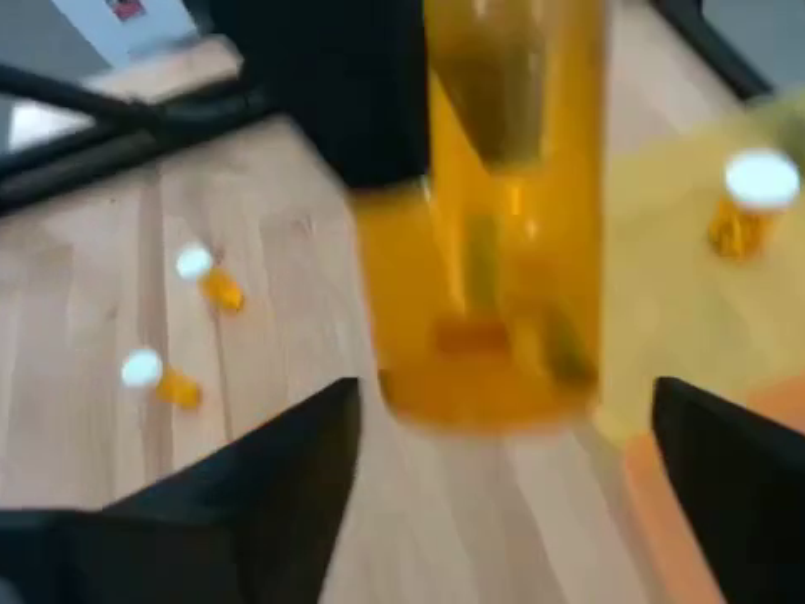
### To tow the bottle at <146, 374> over to the white cap at <762, 170>, which way should the robot drag it, right or left?
Right.

### To get the bottle at <146, 374> centred in the shot as soon as possible, should the camera turn left or right?
Left.

### Suppose a robot must pull the white cap at <762, 170>, not push it, so it ends up further off-centre in the image. Which side of the white cap at <762, 170> should the gripper hold, right or left?
Right.

